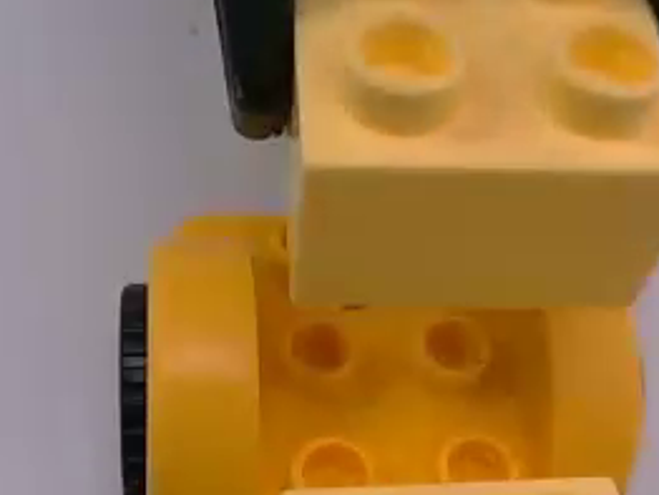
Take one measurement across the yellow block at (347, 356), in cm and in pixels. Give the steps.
Physical size ≈ 5.5 cm
Endpoints: (149, 378), (632, 326)
Apparent size = √((632 − 149)² + (378 − 326)²) = 486 px
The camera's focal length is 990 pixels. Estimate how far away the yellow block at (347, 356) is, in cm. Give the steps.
Distance = focal length × physical size / apparent size = 990 × 5.5 / 486 = 11.2 cm
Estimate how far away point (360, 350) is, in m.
0.12
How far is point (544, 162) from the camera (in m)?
0.08
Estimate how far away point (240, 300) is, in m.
0.11
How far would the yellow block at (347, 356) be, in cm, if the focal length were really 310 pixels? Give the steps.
Distance = focal length × physical size / apparent size = 310 × 5.5 / 486 = 3.5 cm
